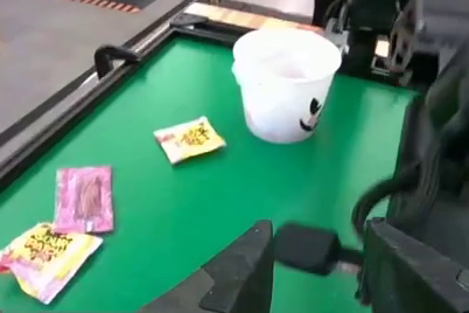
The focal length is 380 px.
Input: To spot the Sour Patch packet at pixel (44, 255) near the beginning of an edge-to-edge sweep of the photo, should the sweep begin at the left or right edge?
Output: left
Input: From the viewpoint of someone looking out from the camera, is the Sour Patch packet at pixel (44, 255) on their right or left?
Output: left
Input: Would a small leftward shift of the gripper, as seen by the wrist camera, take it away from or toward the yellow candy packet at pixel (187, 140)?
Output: toward
